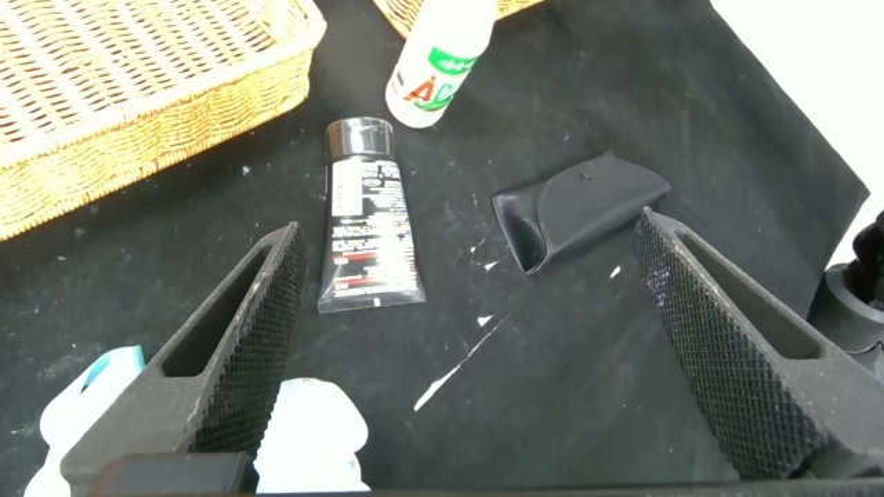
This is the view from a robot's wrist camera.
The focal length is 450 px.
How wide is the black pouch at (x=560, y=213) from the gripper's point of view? My estimate is 0.066 m.
